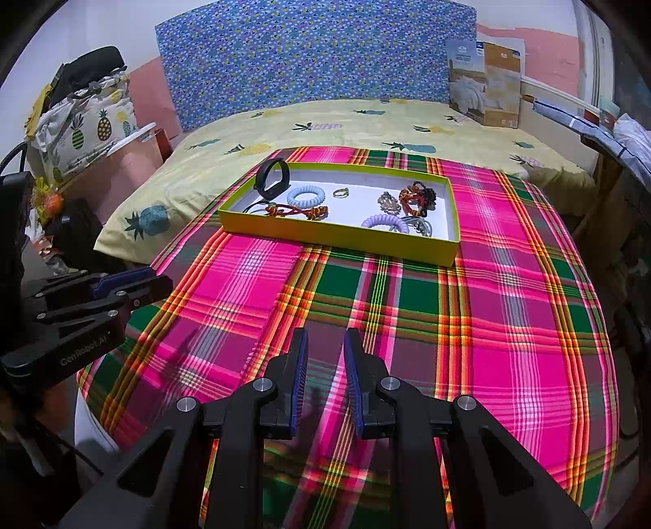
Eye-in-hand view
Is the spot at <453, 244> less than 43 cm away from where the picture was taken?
Yep

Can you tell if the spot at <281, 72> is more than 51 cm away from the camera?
Yep

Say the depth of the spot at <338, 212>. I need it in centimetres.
~31.2 cm

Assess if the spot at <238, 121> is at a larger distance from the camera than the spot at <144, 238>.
Yep

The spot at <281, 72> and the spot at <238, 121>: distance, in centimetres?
~39.4 cm

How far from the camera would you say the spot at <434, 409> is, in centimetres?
~6.8 cm

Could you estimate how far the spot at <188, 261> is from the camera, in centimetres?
~27.4 cm

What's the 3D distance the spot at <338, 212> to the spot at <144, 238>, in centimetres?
~60.8 cm

